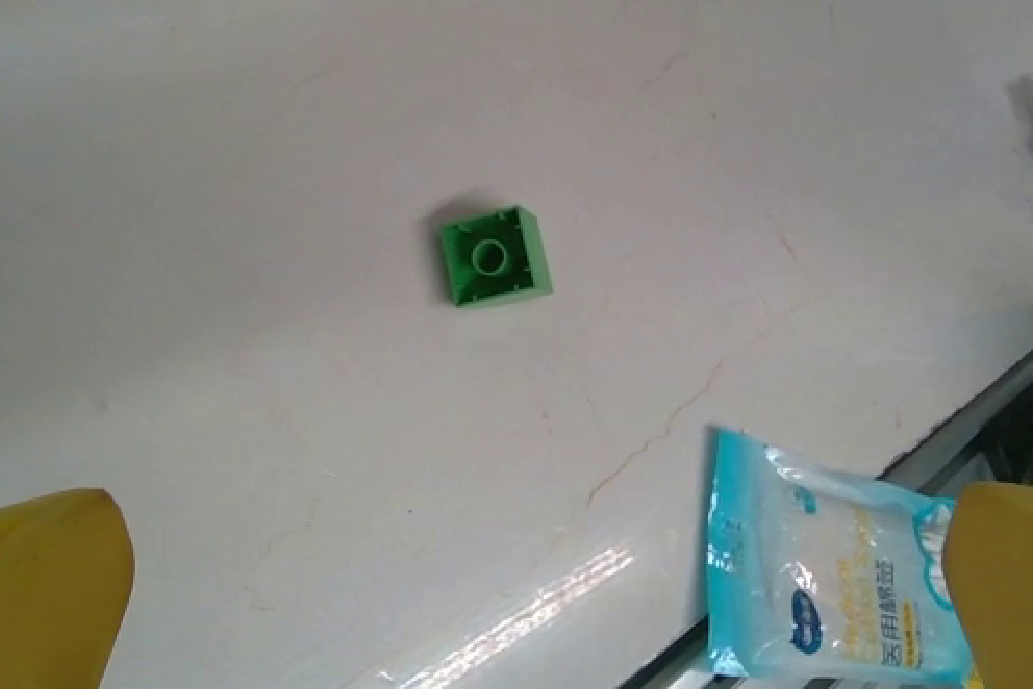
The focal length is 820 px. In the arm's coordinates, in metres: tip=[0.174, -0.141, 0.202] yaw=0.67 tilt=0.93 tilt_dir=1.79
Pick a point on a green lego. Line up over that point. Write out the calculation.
Green lego: pixel (494, 252)
Where the gripper would land: (225, 531)
Gap right in the image ≈ 0.083 m
Gap up in the image ≈ 0.098 m
Image right, in the arm's axes = (cos(yaw), sin(yaw)) = (cos(0.67), sin(0.67)) = (0.784, 0.621)
Image up, in the arm's axes = (-sin(yaw), cos(yaw)) = (-0.621, 0.784)
Move = gap right × image right + gap up × image up = 0.083 × (0.784, 0.621) + 0.098 × (-0.621, 0.784) = (0.004, 0.128) m
Target = tip + move = (0.174, -0.141) + (0.004, 0.128) = (0.178, -0.013) m
Distance to move = √(0.004² + 0.128²) = 0.128 m
Lined up to begin with (within 0.02 m)? 0.128 ≥ 0.02, so no
